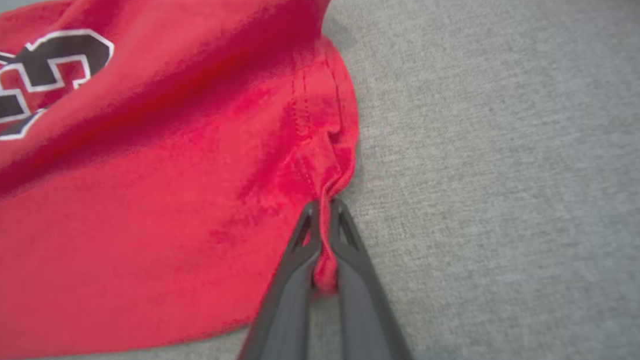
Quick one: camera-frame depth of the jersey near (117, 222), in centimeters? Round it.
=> About 12 centimeters
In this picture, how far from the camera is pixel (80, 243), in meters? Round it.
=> About 0.12 meters
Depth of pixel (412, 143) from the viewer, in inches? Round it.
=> About 4 inches
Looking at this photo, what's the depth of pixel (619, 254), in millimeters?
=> About 83 millimeters
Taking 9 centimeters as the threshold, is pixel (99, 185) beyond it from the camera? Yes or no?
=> Yes
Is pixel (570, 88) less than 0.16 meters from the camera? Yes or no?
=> Yes
